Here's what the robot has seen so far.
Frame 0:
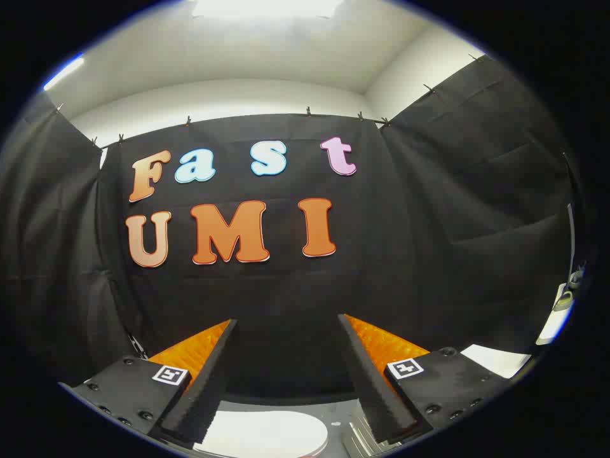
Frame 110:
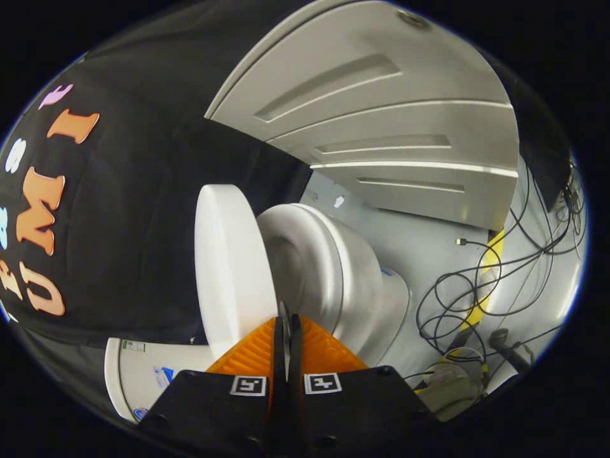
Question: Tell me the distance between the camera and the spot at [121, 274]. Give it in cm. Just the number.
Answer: 67.1

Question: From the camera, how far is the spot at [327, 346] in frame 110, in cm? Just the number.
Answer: 9.9

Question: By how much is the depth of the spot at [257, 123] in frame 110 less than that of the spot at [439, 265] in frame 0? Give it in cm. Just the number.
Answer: 68.1

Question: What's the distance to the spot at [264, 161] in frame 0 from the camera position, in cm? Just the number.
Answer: 114.1

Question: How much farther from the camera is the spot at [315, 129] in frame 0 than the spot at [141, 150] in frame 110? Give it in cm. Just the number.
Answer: 72.9

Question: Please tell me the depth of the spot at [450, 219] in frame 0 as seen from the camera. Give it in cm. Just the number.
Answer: 92.6

